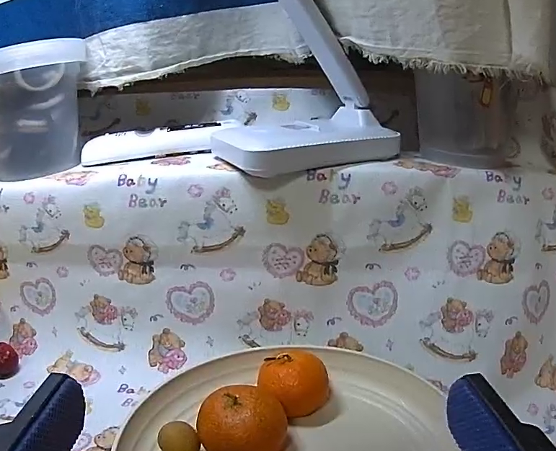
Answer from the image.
<question>Let me check the distance from the surface at (361, 22) to the surface at (422, 436).</question>
<answer>262 mm</answer>
<question>Depth to the surface at (400, 89), please.</question>
<answer>401 mm</answer>
<question>distance camera the surface at (11, 94)</question>
<answer>284 mm</answer>
<question>Which of the surface at (422, 436) or the surface at (534, 264) is the shorter distance from the camera?</question>
<answer>the surface at (422, 436)</answer>
